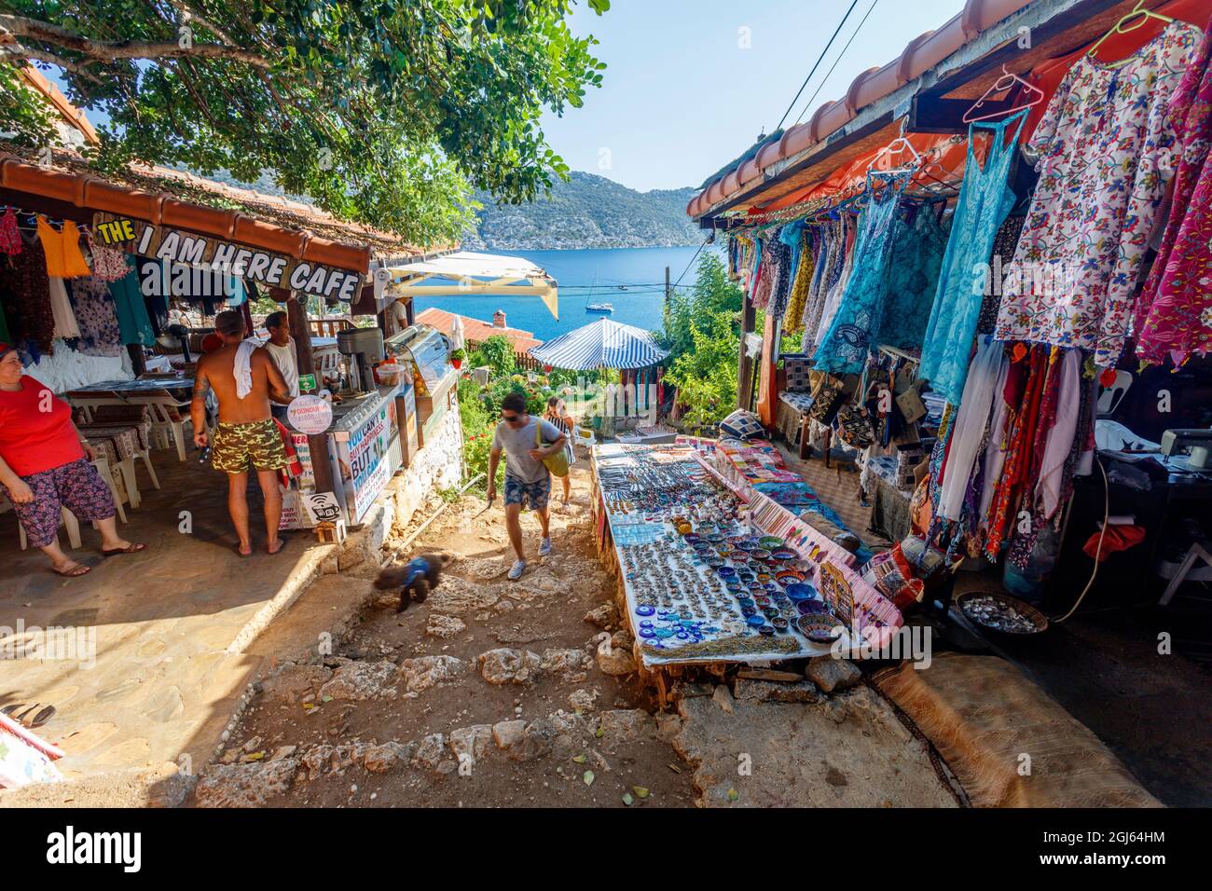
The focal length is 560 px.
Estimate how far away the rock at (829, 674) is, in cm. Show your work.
Edge pixels: (805, 673), (862, 673)
True size ≈ 33.8 cm
Size in the image = 862 - 805 = 57 px
Depth = focal length * true size / size in the image = 560 * 33.8 / 57 = 332.1 cm
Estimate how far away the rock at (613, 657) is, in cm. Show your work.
Edge pixels: (609, 633), (609, 675)
True size ≈ 30.2 cm
Size in the image = 675 - 633 = 42 px
Depth = focal length * true size / size in the image = 560 * 30.2 / 42 = 402.7 cm
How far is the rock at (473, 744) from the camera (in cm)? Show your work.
Edge pixels: (448, 742), (492, 742)
True size ≈ 24.7 cm
Size in the image = 492 - 448 = 44 px
Depth = focal length * true size / size in the image = 560 * 24.7 / 44 = 314.4 cm
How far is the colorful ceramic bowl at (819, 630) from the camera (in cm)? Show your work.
Edge pixels: (796, 627), (842, 627)
True size ≈ 29.3 cm
Size in the image = 842 - 796 = 46 px
Depth = focal length * true size / size in the image = 560 * 29.3 / 46 = 356.7 cm
